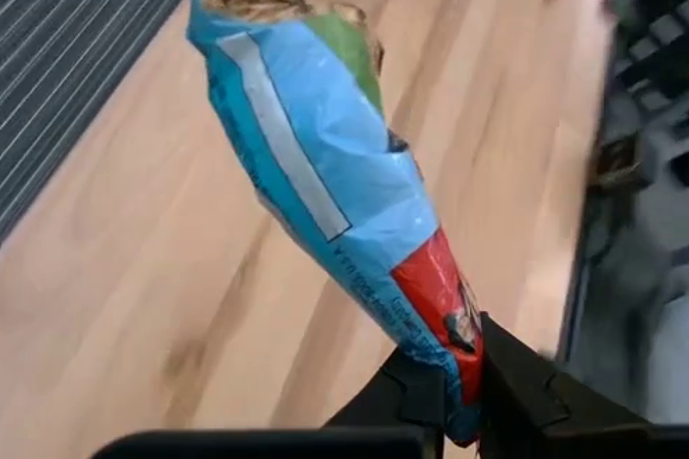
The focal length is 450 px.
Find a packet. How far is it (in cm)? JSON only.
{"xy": [289, 49], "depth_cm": 6.9}
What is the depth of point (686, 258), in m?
1.005
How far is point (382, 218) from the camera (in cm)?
7.5
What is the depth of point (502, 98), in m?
0.372
